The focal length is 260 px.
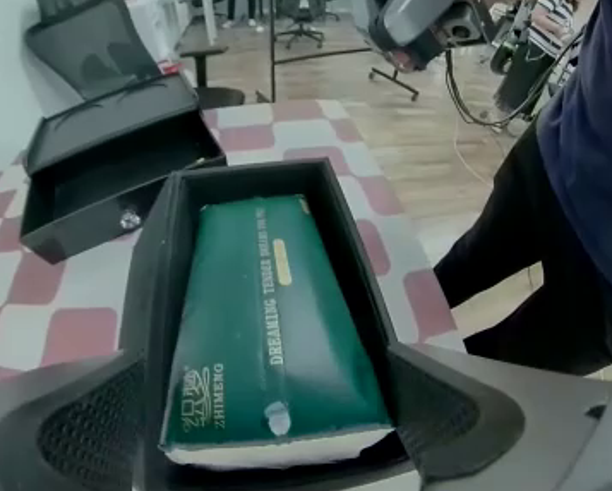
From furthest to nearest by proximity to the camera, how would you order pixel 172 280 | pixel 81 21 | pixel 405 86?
pixel 405 86, pixel 81 21, pixel 172 280

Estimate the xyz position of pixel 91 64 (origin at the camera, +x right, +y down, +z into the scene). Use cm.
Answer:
(-85.6, -72.5, 68.3)

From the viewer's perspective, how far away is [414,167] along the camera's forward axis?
1.471 meters

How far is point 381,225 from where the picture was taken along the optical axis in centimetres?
28.0

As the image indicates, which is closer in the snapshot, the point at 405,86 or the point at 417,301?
the point at 417,301

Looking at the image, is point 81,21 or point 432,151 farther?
point 432,151

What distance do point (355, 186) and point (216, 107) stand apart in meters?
0.890

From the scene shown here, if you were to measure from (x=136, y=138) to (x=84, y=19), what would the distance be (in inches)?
40.79

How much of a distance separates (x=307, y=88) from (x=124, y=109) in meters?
2.007

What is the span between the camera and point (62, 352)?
173 mm

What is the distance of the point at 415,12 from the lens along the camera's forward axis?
5.04 inches

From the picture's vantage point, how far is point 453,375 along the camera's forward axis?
55 mm

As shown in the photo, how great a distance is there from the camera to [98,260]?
227mm

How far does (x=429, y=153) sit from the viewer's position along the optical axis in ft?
5.105

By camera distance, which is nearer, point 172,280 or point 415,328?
point 172,280

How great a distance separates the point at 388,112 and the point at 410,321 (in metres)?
1.977

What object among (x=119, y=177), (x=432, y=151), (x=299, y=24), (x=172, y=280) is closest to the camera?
(x=172, y=280)

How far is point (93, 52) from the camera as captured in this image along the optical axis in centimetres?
67.0

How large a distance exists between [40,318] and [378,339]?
312 mm

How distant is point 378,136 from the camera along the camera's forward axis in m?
1.607

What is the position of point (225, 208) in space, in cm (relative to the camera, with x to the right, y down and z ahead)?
(-5.9, -2.7, 18.3)

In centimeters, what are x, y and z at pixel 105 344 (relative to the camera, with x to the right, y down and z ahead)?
(-17.5, 9.4, 18.6)

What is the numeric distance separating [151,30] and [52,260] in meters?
1.714
